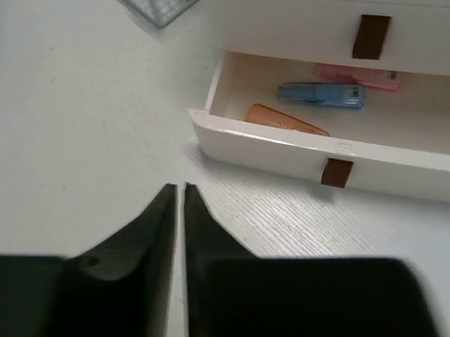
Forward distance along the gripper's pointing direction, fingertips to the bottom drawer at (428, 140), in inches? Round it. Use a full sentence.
Counting only the direction the gripper points, the bottom drawer at (428, 140) is ahead of the jaw tips by 6 inches.
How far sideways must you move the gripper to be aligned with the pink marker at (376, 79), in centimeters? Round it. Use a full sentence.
Relative to the jaws, the side-to-side position of the pink marker at (376, 79) is 18 centimeters to the right.
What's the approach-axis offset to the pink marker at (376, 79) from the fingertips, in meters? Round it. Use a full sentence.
In the pointing direction, the distance still to close between the jaws and the pink marker at (376, 79) is 0.21 meters.
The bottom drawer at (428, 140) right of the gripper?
Yes
